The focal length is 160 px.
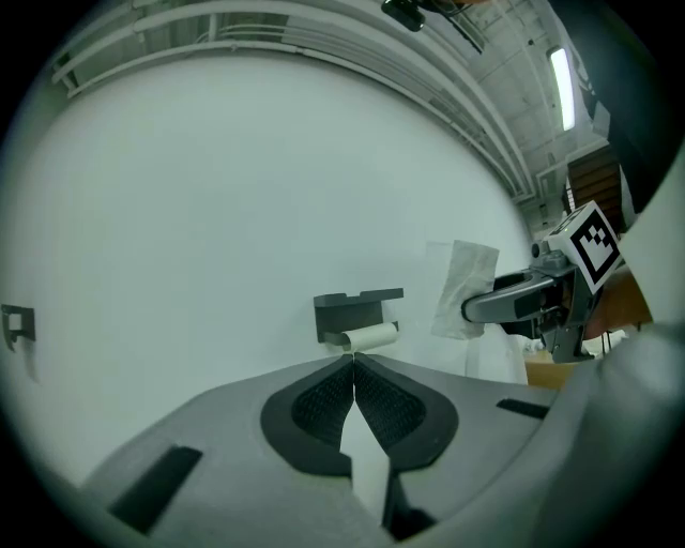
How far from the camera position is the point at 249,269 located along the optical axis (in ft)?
0.969

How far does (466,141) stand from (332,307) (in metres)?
2.192

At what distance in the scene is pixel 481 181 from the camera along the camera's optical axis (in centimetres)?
104.5

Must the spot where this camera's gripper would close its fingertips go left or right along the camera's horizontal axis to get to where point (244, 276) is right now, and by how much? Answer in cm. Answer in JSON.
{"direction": "left", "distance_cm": 20.5}

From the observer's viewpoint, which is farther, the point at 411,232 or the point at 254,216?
the point at 411,232

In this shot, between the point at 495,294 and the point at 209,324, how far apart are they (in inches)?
16.73

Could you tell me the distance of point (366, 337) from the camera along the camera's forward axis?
279 mm

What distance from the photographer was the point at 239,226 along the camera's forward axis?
29.9cm

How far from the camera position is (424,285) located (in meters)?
0.471

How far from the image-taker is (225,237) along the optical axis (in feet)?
0.930

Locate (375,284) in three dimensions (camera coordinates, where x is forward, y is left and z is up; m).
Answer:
(0.402, -0.077, -0.027)

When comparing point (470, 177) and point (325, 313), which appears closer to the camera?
point (325, 313)

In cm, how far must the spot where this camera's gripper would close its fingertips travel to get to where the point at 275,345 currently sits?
24.4

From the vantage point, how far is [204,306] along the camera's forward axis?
9.69 inches

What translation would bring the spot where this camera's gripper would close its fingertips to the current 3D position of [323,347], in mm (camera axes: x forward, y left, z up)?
(214, 53, -104)

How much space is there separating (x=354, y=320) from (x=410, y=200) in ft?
1.523

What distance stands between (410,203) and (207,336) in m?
0.681

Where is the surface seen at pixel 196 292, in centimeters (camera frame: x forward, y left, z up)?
(24.3, 28.3, -3.7)

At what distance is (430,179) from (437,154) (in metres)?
0.343

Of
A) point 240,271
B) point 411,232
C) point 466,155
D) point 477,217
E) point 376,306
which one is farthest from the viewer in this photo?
point 466,155

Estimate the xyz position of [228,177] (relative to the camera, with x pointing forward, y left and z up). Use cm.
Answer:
(30.2, 27.7, 23.0)

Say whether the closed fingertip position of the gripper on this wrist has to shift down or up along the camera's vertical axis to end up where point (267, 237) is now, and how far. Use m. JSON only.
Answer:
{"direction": "up", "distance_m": 0.131}

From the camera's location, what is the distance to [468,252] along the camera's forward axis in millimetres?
135

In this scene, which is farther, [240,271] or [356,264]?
[356,264]

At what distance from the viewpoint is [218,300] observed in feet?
0.852

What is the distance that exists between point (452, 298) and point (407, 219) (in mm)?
421

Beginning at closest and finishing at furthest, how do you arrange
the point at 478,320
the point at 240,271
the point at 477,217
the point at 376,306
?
the point at 478,320 < the point at 240,271 < the point at 376,306 < the point at 477,217
